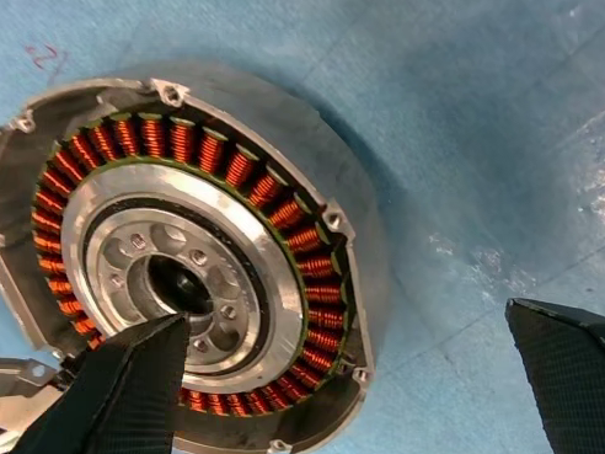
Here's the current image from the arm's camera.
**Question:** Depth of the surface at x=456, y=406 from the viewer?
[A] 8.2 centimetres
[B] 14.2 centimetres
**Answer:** [B] 14.2 centimetres

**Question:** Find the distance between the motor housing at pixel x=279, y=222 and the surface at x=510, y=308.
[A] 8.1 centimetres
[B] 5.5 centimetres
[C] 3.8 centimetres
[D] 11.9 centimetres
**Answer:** [B] 5.5 centimetres

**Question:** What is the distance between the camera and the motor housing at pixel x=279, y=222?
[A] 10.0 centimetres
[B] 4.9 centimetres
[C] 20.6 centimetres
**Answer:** [A] 10.0 centimetres

